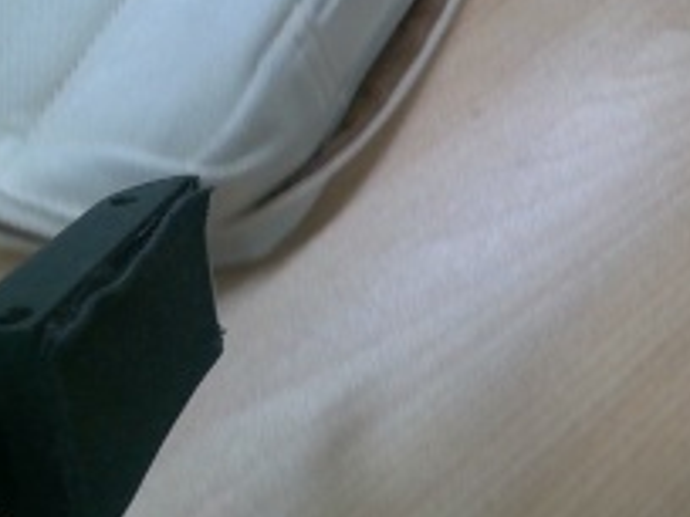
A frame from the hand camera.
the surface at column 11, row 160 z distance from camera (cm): 16.1
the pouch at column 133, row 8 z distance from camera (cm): 16.2
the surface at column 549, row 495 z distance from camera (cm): 15.6
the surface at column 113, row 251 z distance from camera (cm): 8.4
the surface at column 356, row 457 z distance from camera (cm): 16.3
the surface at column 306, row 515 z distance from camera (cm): 16.0
